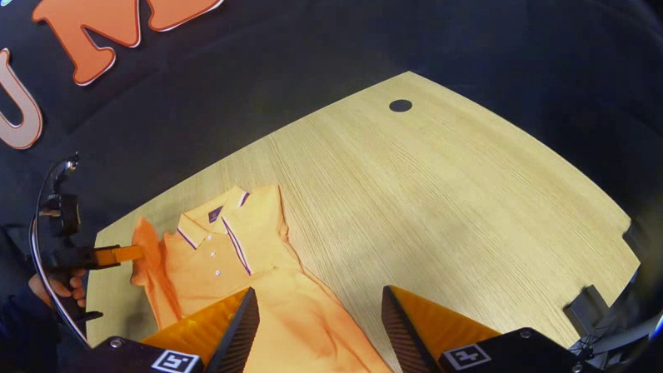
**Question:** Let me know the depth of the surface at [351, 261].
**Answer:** 34.2 centimetres

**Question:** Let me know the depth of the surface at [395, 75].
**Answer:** 62.7 centimetres

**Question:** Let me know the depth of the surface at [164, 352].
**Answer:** 6.2 centimetres

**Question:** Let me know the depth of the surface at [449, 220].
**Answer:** 33.5 centimetres

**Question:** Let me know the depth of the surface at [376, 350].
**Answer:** 24.7 centimetres

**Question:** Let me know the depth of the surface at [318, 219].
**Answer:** 40.8 centimetres

